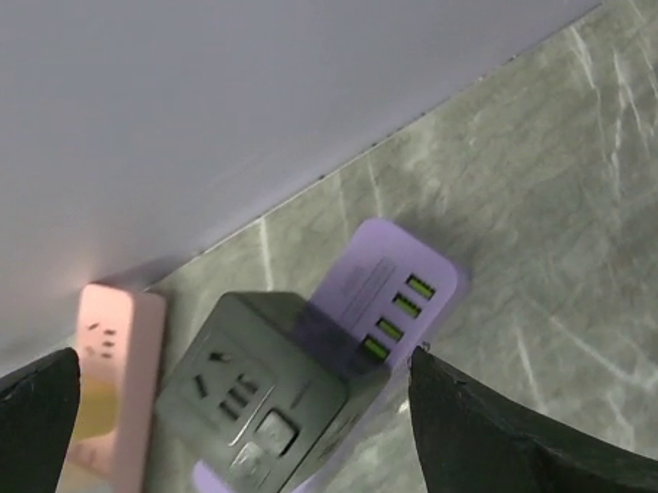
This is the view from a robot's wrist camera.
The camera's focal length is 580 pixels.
Q: To make space for a caption beside the purple power strip, away from the black cube plug, should the image be padded on the right or left edge?
A: right
Q: From the camera's view, would pushing the black cube plug on its right side make it slide toward the purple power strip?
A: no
Q: Looking from the bottom of the picture upward, is the black cube plug seen earlier than the purple power strip?
A: yes
